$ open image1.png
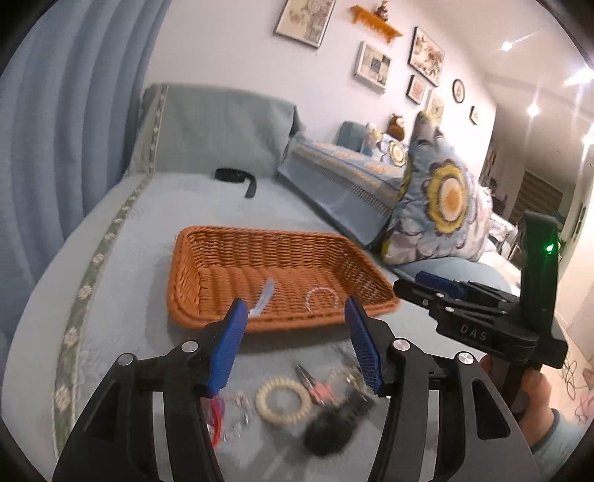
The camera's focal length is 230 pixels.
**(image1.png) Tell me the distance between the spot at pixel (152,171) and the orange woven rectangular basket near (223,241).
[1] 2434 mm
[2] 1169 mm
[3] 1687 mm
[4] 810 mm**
[4]

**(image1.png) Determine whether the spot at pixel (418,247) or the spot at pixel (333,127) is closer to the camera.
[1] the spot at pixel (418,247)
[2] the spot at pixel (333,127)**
[1]

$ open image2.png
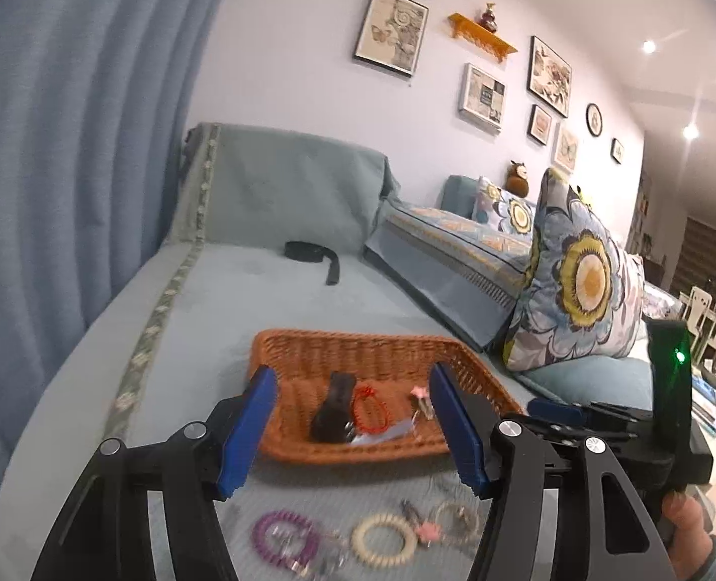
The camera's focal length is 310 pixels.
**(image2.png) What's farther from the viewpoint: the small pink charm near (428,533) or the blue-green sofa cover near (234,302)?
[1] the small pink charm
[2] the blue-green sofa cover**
[2]

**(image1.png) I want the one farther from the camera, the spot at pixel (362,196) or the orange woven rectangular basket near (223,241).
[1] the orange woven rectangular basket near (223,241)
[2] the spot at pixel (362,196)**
[2]

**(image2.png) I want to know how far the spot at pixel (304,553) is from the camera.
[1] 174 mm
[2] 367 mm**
[1]

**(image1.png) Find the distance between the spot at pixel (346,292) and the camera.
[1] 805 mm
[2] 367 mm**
[2]

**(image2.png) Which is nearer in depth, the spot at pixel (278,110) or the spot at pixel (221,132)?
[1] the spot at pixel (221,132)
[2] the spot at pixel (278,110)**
[1]

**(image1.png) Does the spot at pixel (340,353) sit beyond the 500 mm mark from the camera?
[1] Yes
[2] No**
[2]

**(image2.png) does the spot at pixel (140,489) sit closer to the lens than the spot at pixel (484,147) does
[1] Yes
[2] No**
[1]

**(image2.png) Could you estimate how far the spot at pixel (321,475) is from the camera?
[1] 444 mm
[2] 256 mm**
[2]

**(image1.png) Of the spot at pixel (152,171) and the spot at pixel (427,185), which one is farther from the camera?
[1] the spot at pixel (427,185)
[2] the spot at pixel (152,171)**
[2]

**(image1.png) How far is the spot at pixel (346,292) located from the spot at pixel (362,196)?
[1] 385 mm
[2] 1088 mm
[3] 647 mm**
[1]

